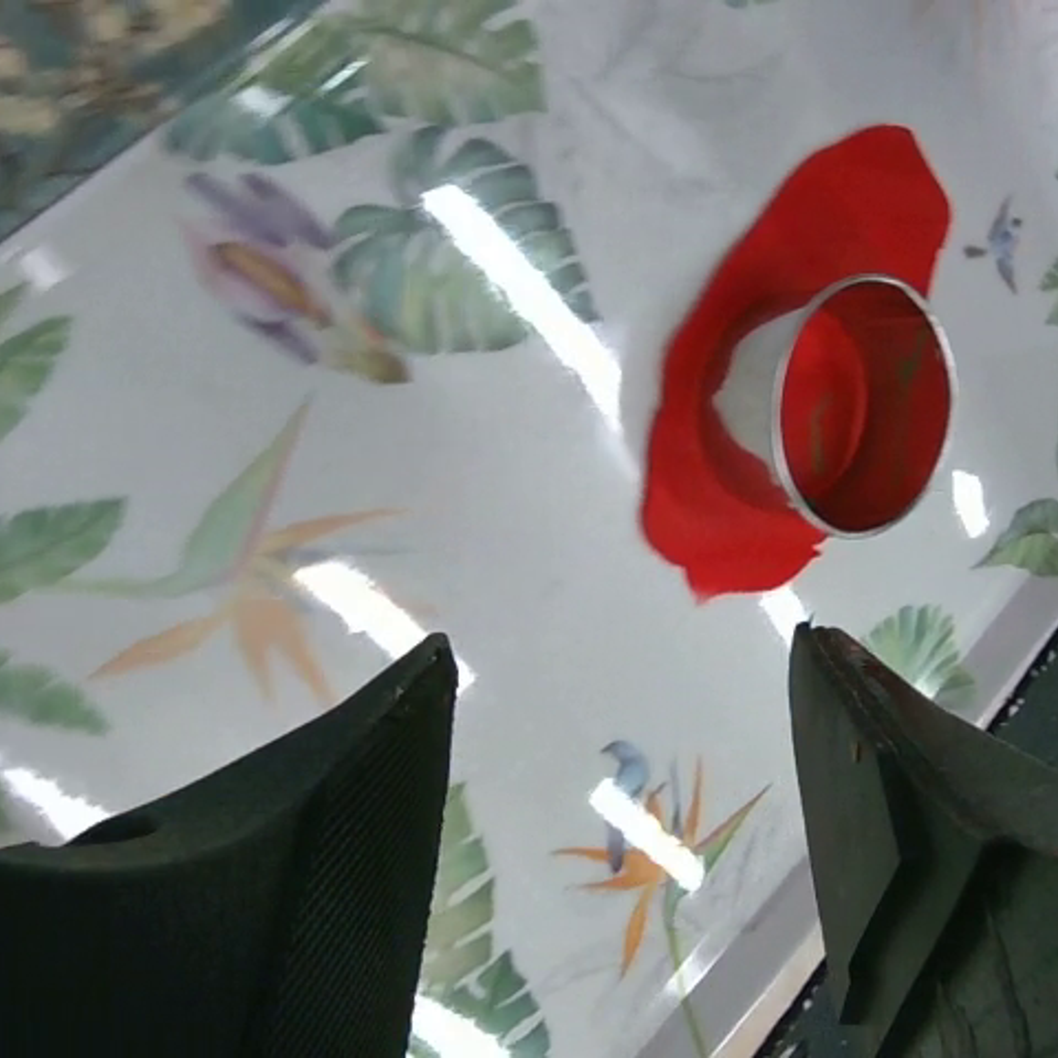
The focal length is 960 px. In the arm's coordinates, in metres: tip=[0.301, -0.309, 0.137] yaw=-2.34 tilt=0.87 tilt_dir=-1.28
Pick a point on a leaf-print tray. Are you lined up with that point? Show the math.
Leaf-print tray: at (228, 446)
Where the gripper would land if it went straight down: (415, 550)
Error right in the picture ≈ -0.043 m
Error up in the picture ≈ 0.028 m
Picture right, in the arm's axes = (cos(yaw), sin(yaw)) = (cos(-2.34), sin(-2.34)) = (-0.696, -0.718)
Picture up, in the arm's axes = (-sin(yaw), cos(yaw)) = (0.718, -0.696)
Move = error right × picture right + error up × picture up = -0.043 × (-0.696, -0.718) + 0.028 × (0.718, -0.696) = (0.050, 0.011) m
Goal = tip + move = (0.301, -0.309) + (0.050, 0.011) = (0.351, -0.298) m
Distance to move = √(0.050² + 0.011²) = 0.051 m
Lined up (within 0.02 m)? 0.051 ≥ 0.02, so no
